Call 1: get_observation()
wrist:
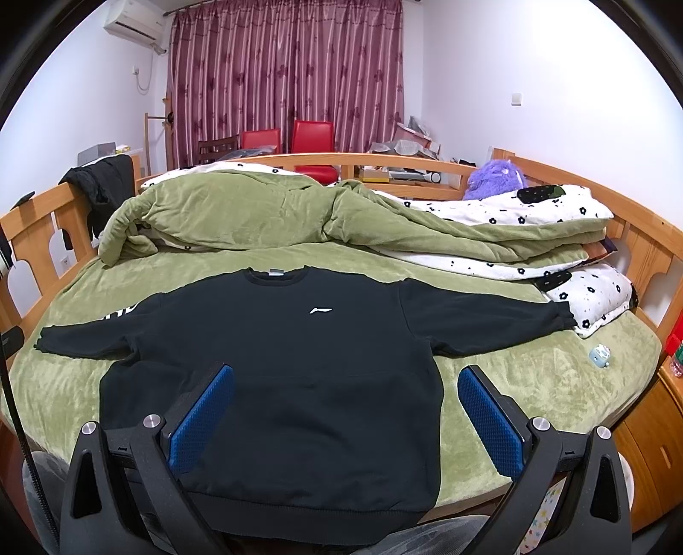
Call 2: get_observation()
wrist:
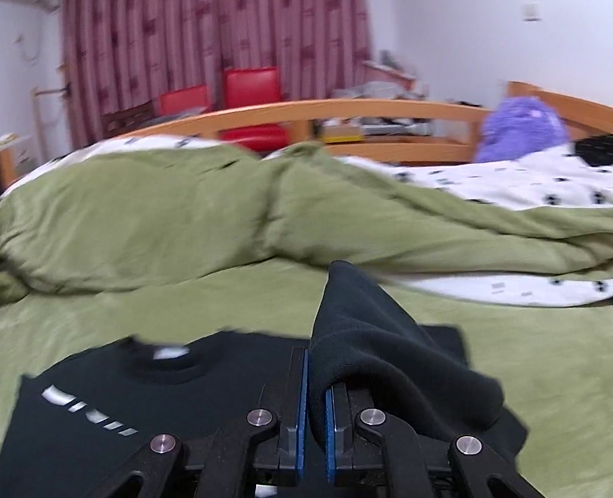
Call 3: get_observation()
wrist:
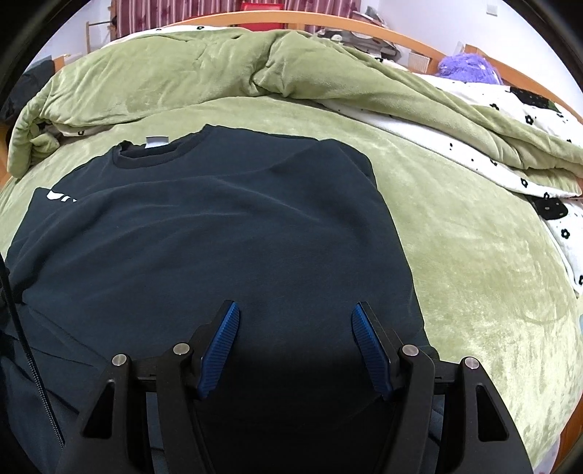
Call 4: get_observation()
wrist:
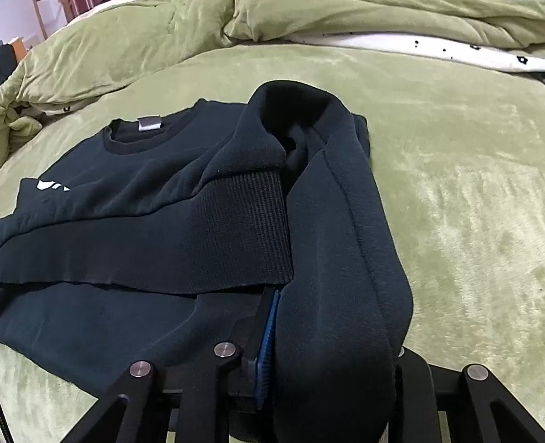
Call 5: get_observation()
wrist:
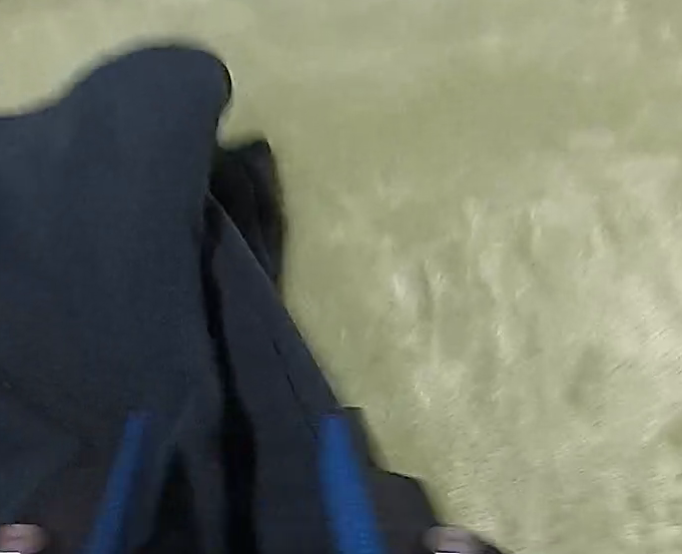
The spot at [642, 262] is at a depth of 22cm.
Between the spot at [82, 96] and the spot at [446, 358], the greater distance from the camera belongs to the spot at [82, 96].
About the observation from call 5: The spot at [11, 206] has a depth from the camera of 21cm.
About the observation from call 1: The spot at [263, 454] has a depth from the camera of 28cm.
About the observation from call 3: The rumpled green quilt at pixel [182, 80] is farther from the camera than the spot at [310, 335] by 23cm.
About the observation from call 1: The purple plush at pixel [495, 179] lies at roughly 107cm from the camera.
